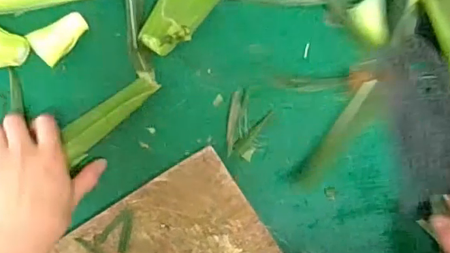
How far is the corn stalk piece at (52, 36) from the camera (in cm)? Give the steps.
Opposite edges: (31, 50), (88, 24)
Real span ~ 6.5 cm
Apparent span = sqrt((88 - 31)**2 + (50 - 24)**2) = 63 px
Focal length ~ 450 px
Depth = focal length * real span / apparent span = 450 * 6.5 / 63 = 46.4 cm
